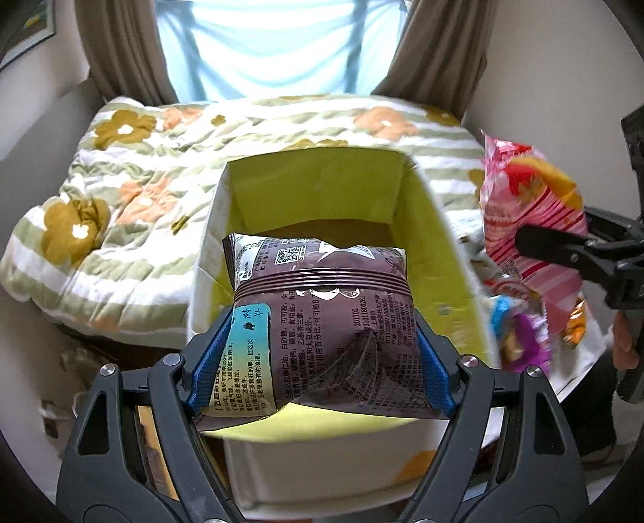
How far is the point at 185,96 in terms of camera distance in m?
1.087

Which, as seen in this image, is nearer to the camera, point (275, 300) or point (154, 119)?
point (275, 300)

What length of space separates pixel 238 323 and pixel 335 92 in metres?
1.425

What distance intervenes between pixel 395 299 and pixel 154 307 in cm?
59.1

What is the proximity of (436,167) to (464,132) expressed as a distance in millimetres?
431

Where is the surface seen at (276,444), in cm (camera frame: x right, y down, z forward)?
(-5.1, 23.0, 22.2)

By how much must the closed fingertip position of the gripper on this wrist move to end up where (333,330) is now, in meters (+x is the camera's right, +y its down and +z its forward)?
(0.005, -0.007, -0.048)

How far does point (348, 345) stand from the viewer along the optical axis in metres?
0.081

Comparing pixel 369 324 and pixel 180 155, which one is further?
pixel 180 155

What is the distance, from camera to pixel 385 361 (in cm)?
8.1

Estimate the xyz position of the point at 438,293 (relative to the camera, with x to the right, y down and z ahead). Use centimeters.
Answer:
(13.9, 5.1, 26.3)

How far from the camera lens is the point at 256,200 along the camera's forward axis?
0.346m

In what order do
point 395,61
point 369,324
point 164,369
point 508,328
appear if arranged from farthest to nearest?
point 395,61 → point 508,328 → point 369,324 → point 164,369

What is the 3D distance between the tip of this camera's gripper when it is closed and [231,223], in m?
0.216

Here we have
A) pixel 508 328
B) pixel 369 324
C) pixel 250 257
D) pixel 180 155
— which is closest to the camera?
pixel 369 324

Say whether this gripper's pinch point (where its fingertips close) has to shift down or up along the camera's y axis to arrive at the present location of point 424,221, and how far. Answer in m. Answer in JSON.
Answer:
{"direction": "up", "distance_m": 0.072}

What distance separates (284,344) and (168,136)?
1.069 metres

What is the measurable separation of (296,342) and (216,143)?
973mm

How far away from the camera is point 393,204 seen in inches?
14.58

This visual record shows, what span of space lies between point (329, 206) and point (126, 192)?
69.8 cm

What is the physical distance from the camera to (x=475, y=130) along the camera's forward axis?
109.6 centimetres

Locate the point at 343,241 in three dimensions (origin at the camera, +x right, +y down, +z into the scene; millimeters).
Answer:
(37, -13, 380)

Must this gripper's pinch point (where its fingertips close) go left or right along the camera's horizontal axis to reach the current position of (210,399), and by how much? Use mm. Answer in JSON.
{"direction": "left", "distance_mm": 37}

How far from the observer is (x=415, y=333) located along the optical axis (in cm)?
8.9

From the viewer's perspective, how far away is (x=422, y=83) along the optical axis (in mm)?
1063

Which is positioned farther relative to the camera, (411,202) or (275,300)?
(411,202)

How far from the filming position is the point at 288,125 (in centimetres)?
92.5
